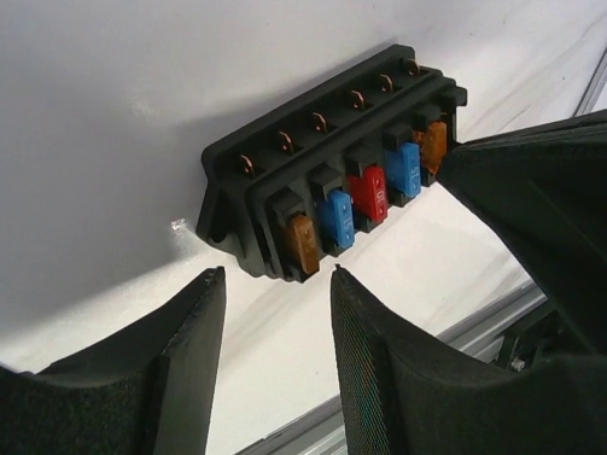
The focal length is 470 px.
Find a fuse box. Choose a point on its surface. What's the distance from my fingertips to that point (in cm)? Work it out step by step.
Where the fingertips would meet: pixel (258, 272), depth ≈ 15.0 cm
Fuse box: pixel (314, 171), depth ≈ 14.4 cm
Ahead = object depth − fingertip depth = 14.4 − 15.0 = -0.6 cm
Right of the fingertips ≈ 1.7 cm
Down from the fingertips ≈ -3.1 cm
Distance = √(ahead² + right² + down²) = √((-0.6)² + 1.7² + (-3.1)²) = 3.6 cm
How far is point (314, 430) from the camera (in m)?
0.26
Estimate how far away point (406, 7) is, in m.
0.18
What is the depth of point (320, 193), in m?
0.14
